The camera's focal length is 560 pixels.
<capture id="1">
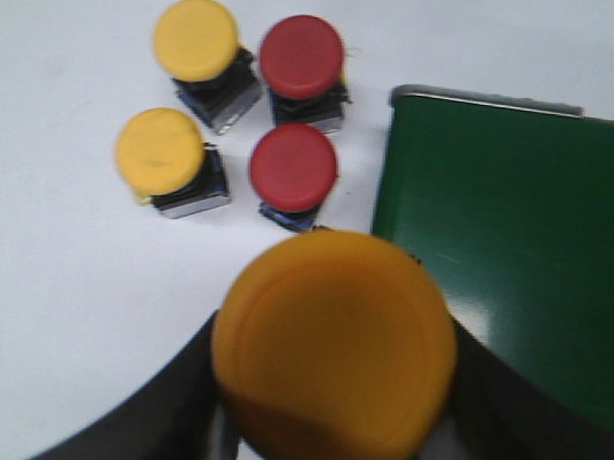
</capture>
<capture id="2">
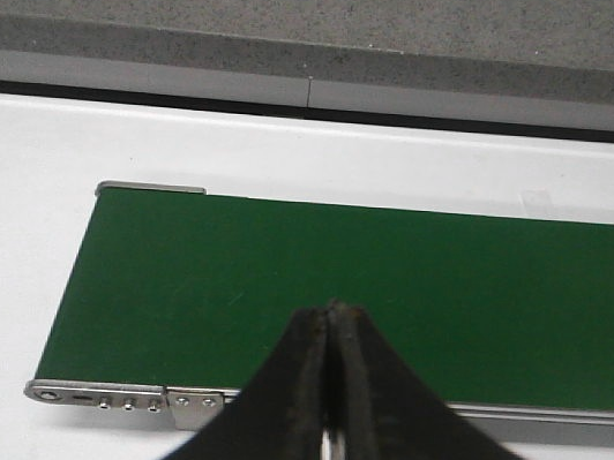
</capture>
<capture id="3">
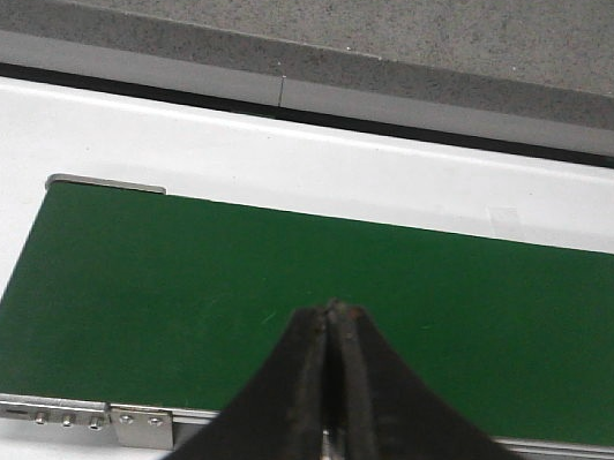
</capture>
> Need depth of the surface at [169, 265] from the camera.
around 373 millimetres
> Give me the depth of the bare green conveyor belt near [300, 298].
around 374 millimetres
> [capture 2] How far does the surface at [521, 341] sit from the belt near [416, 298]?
around 73 millimetres
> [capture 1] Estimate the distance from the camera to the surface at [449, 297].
around 231 millimetres
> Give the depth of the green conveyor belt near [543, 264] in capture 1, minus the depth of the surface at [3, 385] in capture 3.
-83 millimetres
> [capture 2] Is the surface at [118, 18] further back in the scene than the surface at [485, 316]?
yes
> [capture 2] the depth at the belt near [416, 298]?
around 387 millimetres
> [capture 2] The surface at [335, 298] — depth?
around 381 millimetres
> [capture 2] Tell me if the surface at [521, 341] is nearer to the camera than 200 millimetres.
no
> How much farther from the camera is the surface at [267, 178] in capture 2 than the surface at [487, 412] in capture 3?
184 millimetres
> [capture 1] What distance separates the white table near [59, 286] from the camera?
around 311 millimetres
